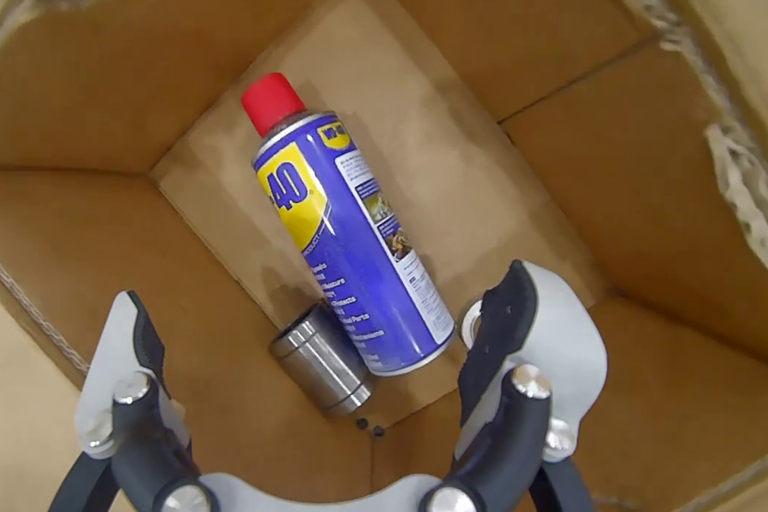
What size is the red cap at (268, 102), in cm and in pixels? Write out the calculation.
Physical span ≈ 3.1 cm
Edges: (248, 115), (292, 88)
Apparent span = √((292 − 248)² + (115 − 88)²) = 52 px
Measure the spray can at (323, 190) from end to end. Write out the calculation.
Physical span ≈ 19.3 cm
Edges: (260, 79), (423, 365)
Apparent span = √((423 − 260)² + (365 − 79)²) = 329 px
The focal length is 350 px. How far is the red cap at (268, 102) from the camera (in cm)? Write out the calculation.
Distance = focal length × physical span ÷ apparent span = 350 × 3.1 ÷ 52 = 20.9 cm
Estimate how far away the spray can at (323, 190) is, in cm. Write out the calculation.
Distance = focal length × physical span ÷ apparent span = 350 × 19.3 ÷ 329 = 20.5 cm
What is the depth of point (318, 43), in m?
0.234
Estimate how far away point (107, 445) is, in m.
0.076
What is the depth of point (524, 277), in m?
0.089
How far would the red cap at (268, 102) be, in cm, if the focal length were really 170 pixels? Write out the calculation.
Distance = focal length × physical span ÷ apparent span = 170 × 3.1 ÷ 52 = 10.1 cm
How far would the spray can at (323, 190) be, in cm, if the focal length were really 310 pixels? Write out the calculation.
Distance = focal length × physical span ÷ apparent span = 310 × 19.3 ÷ 329 = 18.2 cm
